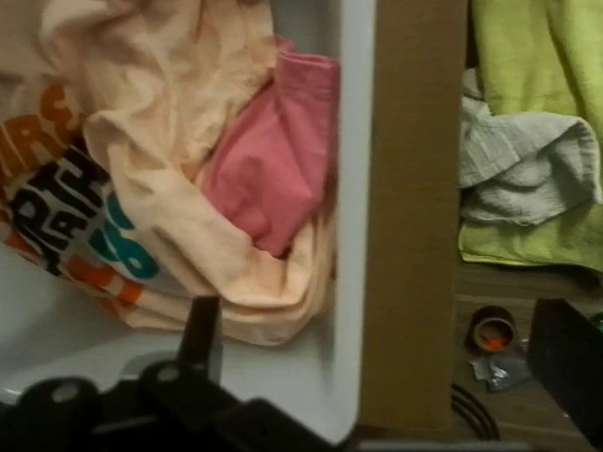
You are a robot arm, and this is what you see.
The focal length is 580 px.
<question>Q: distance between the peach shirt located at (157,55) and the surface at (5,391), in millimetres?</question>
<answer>about 251 millimetres</answer>
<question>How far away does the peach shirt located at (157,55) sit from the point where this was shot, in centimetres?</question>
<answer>about 33.7 centimetres</answer>
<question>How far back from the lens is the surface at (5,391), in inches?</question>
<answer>about 15.2 inches</answer>
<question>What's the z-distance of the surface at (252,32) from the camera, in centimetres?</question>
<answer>about 34.8 centimetres</answer>
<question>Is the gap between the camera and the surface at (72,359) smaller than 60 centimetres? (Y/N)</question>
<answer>Y</answer>
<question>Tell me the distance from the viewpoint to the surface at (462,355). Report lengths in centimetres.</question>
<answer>about 71.9 centimetres</answer>
